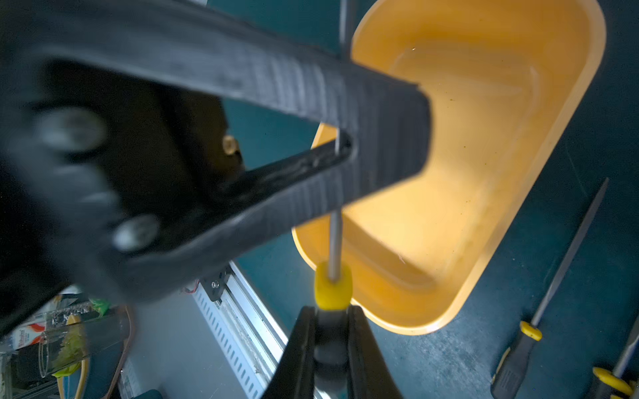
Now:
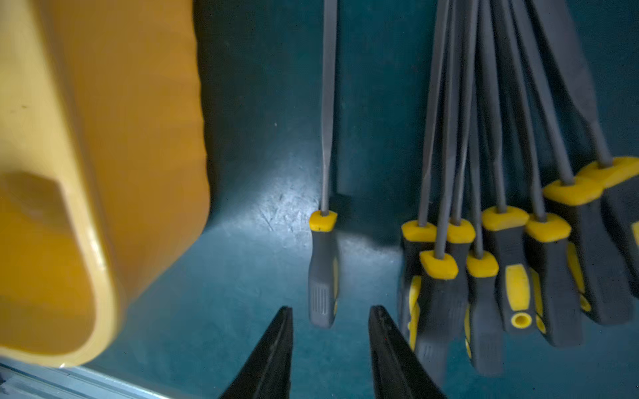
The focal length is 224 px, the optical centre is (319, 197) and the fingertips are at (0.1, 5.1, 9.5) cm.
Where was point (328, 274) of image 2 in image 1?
[523, 367]
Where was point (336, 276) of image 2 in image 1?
[526, 372]
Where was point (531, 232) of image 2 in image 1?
out of view
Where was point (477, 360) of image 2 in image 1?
out of view
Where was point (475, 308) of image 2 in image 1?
out of view
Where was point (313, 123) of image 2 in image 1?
[541, 271]
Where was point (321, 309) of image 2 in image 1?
[505, 387]
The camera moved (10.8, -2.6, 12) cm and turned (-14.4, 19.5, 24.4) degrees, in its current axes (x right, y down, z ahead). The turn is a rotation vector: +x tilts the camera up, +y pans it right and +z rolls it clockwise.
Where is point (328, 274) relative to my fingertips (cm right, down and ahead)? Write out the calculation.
Same point in image 1: (523, 367)
Lens distortion: small
With the camera's turn undone = (523, 367) rotated by (14.4, -19.5, -24.4) degrees = (429, 213)
Disparity in x = 429 - 328 = 101 px
Pixels from centre = 429 - 319 = 110 px
Depth = (focal length × move right - pixels from centre × move ahead) / disparity = (224 × 10.8 - 110 × 12) / 101 = (2419.2 - 1320) / 101 = 1099.2 / 101 = 10.9 cm
Right of the camera ≈ 0.4 cm
Down from the camera ≈ 3.5 cm
From the fingertips = (right, down, depth) - fingertips = (0.4, 3.5, 10.9) - (0.1, 5.1, 9.5) = (0.3, -1.6, 1.4) cm
If I closed now, would that point be between the fingertips? no
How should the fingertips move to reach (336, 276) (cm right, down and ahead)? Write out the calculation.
Same point in image 1: (526, 372)
Lens distortion: small
With the camera's turn undone = (526, 372) rotated by (14.4, -19.5, -24.4) degrees = (431, 215)
Disparity in x = 431 - 336 = 95 px
Pixels from centre = 431 - 319 = 112 px
Depth = (focal length × move right - pixels from centre × move ahead) / disparity = (224 × 10.8 - 112 × 12) / 95 = (2419.2 - 1344) / 95 = 1075.2 / 95 = 11.3 cm
Right of the camera ≈ 0.9 cm
Down from the camera ≈ 3.7 cm
From the fingertips = (right, down, depth) - fingertips = (0.9, 3.7, 11.3) - (0.1, 5.1, 9.5) = (0.8, -1.4, 1.8) cm
If I closed now, would that point be between the fingertips? no
